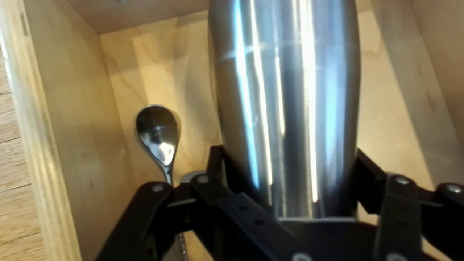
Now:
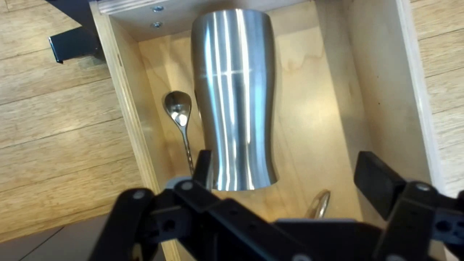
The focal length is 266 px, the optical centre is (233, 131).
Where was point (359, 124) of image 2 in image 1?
[450, 155]
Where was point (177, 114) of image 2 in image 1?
[156, 142]
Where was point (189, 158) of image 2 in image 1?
hidden
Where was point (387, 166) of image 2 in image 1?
on the gripper
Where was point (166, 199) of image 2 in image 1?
on the gripper
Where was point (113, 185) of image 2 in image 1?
hidden
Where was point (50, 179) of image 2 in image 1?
[23, 236]
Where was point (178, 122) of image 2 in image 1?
[158, 155]
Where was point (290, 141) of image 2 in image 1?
hidden
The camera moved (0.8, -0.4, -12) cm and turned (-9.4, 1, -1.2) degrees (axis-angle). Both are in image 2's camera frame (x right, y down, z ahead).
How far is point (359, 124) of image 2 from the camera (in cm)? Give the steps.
Match in image 1: (450, 155)
Lens distortion: small
Without the rotation = (450, 155) rotated by (9.4, -1, 1.2) degrees = (442, 116)
Shift in x = 442 − 359 = 83 px
Pixels from centre = 442 − 233 = 209 px
Depth = (focal length × move right − pixels from centre × move ahead) ÷ shift = (266 × 0.8 − 209 × (-12)) ÷ 83 = (212.8 − (-2508)) ÷ 83 = 2720.8 ÷ 83 = 32.8 cm
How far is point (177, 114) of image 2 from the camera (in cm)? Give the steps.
Match in image 1: (156, 142)
Lens distortion: small
Without the rotation = (156, 142) rotated by (9.4, -1, 1.2) degrees = (151, 96)
Shift in x = 151 − 177 = -26 px
Pixels from centre = 151 − 233 = -82 px
Depth = (focal length × move right − pixels from centre × move ahead) ÷ shift = (266 × 0.8 − (-82) × (-12)) ÷ (-26) = (212.8 − 984) ÷ (-26) = -771.2 ÷ (-26) = 29.7 cm
